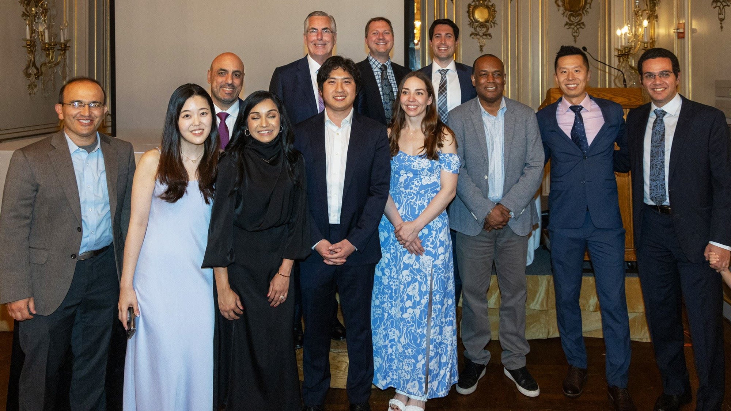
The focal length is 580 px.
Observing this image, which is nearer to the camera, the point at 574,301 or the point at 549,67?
the point at 574,301

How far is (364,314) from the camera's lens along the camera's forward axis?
8.82ft

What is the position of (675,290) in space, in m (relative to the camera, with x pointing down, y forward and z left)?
(0.41, 2.78, -1.49)

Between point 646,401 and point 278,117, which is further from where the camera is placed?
point 646,401

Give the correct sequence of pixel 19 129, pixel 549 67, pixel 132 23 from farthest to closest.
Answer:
1. pixel 549 67
2. pixel 132 23
3. pixel 19 129

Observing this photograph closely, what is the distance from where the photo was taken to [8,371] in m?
3.35

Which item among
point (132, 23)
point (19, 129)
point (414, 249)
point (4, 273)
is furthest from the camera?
point (132, 23)

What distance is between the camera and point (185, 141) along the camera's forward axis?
234 centimetres

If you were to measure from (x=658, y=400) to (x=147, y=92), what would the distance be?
17.5ft

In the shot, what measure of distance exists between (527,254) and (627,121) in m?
1.00

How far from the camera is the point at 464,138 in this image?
9.87ft

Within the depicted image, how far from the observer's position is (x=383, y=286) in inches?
110

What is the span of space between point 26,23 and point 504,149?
445 centimetres

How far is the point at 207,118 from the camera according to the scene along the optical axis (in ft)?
7.63

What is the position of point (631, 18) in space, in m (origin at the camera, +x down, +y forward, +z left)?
(-2.21, 6.82, -3.14)

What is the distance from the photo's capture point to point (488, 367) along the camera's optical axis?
11.2 feet

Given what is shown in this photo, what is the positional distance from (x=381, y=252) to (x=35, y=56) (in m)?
4.34

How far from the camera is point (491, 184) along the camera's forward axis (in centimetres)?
303

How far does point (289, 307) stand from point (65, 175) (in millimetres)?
1058

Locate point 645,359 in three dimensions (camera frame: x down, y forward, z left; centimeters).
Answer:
(94, 355, -172)

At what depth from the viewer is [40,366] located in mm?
2344

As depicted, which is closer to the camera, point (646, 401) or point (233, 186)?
point (233, 186)

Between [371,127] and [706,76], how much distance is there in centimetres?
404
